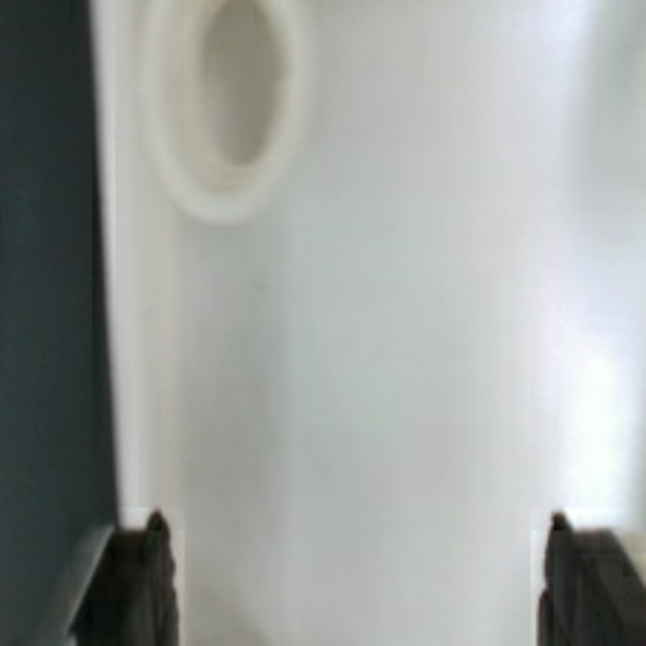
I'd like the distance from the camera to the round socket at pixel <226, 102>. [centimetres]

12.3

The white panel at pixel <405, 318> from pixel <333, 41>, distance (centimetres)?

4.8

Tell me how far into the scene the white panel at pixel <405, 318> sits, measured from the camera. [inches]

5.2

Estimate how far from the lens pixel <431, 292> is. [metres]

0.131

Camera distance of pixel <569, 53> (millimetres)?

118

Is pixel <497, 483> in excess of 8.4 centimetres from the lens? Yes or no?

yes

